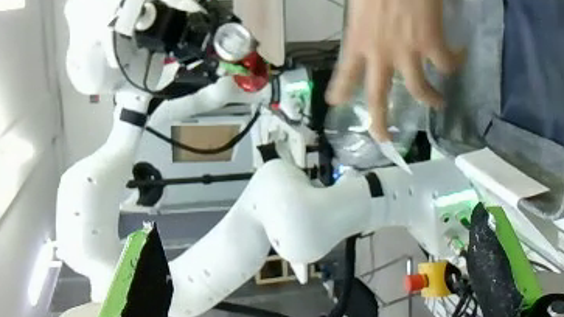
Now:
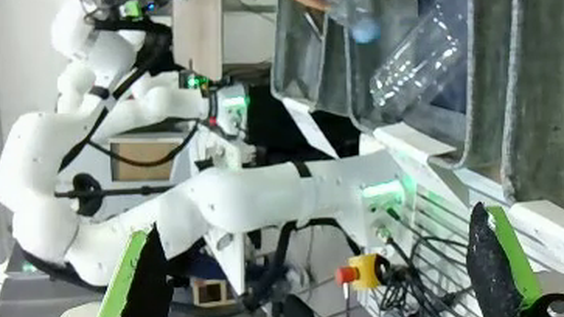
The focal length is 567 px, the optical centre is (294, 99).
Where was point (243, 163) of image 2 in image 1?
[306, 156]
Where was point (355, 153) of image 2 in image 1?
[426, 158]
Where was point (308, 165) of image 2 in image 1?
[378, 176]
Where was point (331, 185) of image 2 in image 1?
[403, 198]
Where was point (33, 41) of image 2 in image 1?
hidden
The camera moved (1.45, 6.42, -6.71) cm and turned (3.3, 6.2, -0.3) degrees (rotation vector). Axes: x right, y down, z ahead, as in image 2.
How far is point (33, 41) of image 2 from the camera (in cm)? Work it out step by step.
Match in image 1: hidden, so can't triangulate
Depth ≈ 545.3 cm
